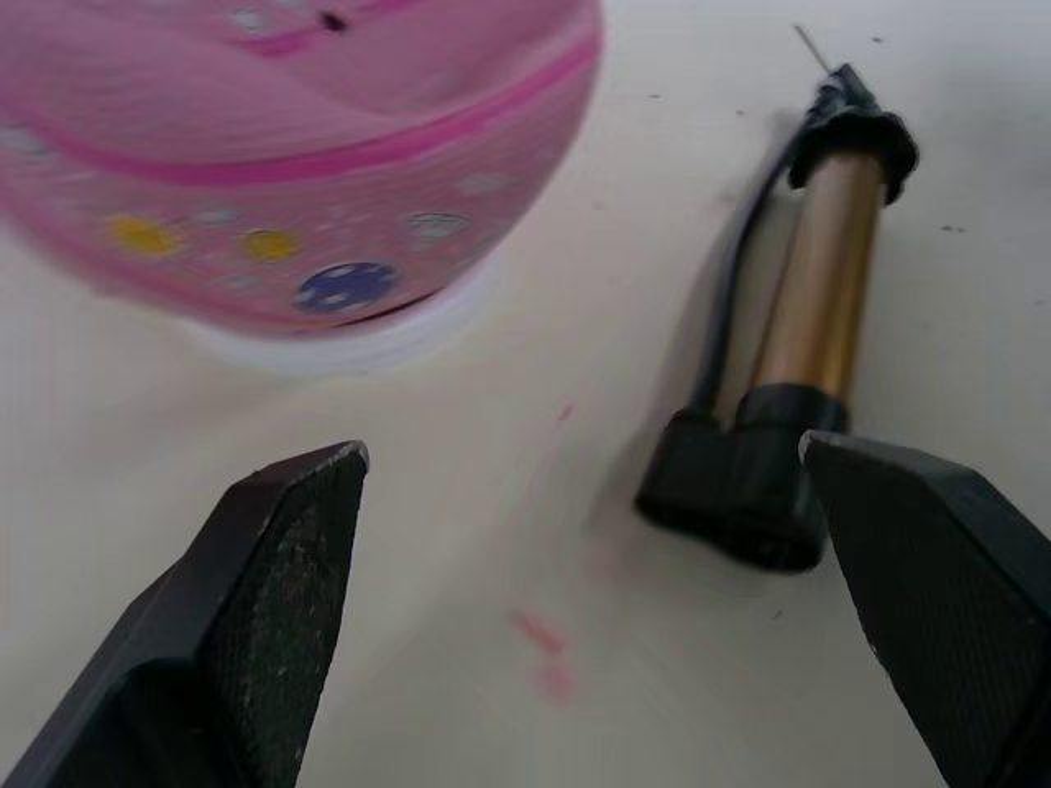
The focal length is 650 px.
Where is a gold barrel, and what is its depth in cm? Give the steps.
Position in the image: (815, 319)
Opposite edges: (785, 266), (866, 281)
Apparent size = √((866 − 785)² + (281 − 266)²) = 82 px
Real size ≈ 2.4 cm
Depth = focal length × real size / apparent size = 650 × 2.4 / 82 = 19.0 cm
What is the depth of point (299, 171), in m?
0.112
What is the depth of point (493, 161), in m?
0.137
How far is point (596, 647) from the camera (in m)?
0.142
